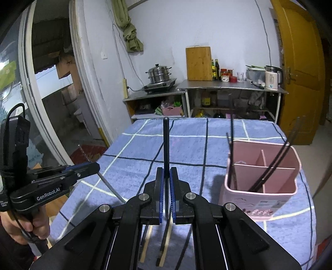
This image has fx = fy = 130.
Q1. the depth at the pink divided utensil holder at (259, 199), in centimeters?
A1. around 14.9 cm

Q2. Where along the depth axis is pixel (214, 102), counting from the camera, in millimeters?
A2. around 1440 mm

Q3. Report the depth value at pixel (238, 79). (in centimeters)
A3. around 120.4 cm

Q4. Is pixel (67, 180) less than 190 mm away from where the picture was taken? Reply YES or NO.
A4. YES

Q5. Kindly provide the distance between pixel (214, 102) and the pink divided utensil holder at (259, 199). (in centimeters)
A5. around 147.6 cm

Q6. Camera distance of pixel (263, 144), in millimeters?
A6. around 192 mm

